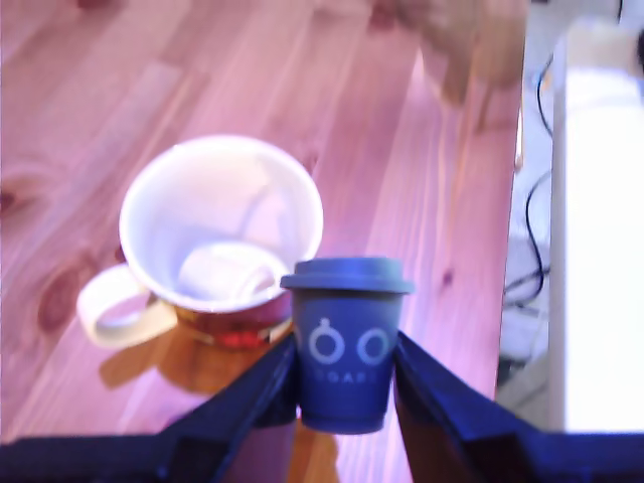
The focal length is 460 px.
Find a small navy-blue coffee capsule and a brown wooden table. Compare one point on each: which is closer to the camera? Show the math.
Small navy-blue coffee capsule: pixel (347, 343), depth ≈ 10.5 cm
Brown wooden table: pixel (200, 69), depth ≈ 34.4 cm
Depths: 10.5 < 34.4
Answer: small navy-blue coffee capsule
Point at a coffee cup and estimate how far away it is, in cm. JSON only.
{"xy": [162, 176], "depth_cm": 19.7}
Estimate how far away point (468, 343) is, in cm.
25.7
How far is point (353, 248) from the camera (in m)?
0.281
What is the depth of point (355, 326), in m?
0.105
